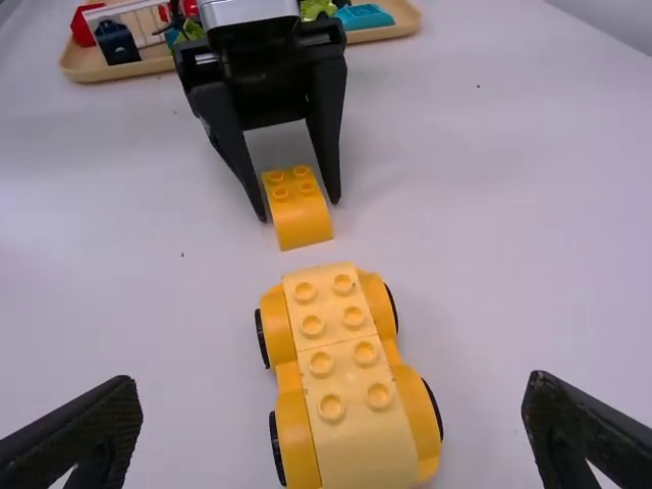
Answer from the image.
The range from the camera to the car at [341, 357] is 14.5 cm.
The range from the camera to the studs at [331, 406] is 13.5 cm.
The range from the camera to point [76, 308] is 21.2 cm.
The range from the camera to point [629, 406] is 16.7 cm.
